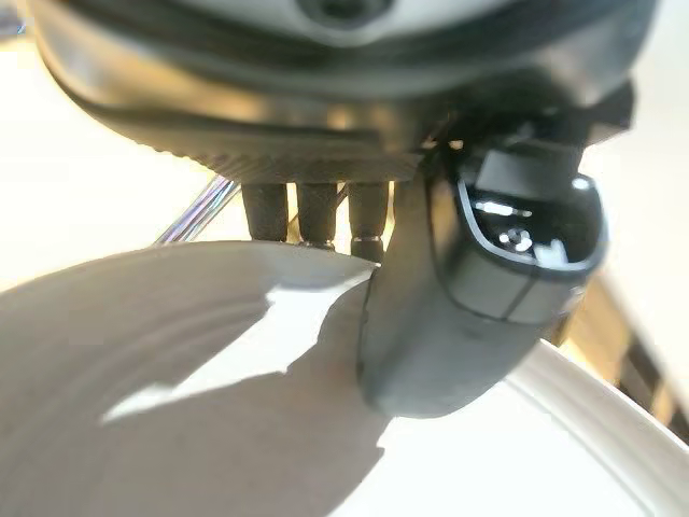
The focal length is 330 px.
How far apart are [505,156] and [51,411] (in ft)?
0.384

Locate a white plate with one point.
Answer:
[216,409]

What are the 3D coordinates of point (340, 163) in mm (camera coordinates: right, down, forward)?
(-4, -24, 71)

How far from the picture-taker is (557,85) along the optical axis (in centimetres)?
4.6

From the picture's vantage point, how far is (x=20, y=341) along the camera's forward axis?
3.11 inches

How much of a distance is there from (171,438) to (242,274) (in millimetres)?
49

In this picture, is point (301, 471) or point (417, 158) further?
point (301, 471)

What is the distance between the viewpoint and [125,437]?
87 mm

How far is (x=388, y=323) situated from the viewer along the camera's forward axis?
7.0 cm

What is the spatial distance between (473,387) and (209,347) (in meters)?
0.077

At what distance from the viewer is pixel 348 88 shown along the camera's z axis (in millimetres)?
48

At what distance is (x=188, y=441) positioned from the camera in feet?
0.297

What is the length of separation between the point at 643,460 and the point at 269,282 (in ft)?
0.427

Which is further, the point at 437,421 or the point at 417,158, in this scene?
the point at 437,421

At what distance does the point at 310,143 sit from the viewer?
0.061 metres

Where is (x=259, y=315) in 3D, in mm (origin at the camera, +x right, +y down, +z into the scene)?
(-32, 14, 107)

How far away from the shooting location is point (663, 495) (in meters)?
0.096

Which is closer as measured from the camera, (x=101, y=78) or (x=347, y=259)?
(x=101, y=78)
